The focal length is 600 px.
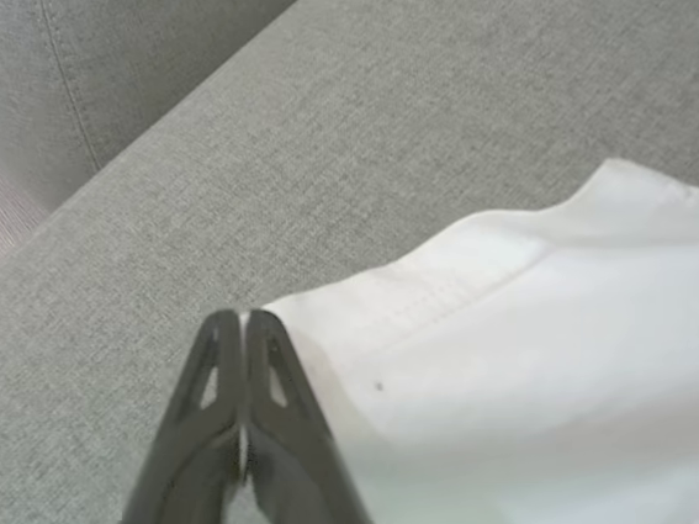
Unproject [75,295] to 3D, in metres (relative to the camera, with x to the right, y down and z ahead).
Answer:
(-0.082, 0.010, 0.170)

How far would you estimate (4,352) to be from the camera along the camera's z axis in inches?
6.46

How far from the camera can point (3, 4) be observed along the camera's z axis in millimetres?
269

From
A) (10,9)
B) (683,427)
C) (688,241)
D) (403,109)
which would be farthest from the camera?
(10,9)

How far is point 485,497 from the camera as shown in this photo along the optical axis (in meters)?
0.139

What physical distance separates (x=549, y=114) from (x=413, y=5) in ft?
0.201

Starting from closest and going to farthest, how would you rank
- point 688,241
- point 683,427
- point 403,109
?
point 683,427
point 688,241
point 403,109

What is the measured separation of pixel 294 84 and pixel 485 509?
139 mm

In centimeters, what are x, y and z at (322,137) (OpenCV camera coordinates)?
(-0.9, -3.8, 18.8)

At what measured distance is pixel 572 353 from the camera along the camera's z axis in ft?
0.478

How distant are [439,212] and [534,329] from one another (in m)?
0.042

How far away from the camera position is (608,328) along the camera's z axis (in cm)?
14.9

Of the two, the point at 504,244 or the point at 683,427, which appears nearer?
the point at 683,427

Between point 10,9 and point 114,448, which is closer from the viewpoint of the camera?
point 114,448

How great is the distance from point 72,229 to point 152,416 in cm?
7.1

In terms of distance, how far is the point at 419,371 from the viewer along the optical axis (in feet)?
0.475

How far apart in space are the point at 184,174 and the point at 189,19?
15.5 cm

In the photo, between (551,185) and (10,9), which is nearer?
(551,185)

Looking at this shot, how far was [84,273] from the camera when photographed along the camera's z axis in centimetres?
17.4

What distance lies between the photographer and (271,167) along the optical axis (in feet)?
0.605

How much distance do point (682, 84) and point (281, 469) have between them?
0.170m

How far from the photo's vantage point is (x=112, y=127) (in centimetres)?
31.7

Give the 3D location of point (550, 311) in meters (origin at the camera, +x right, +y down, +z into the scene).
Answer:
(0.046, 0.012, 0.152)
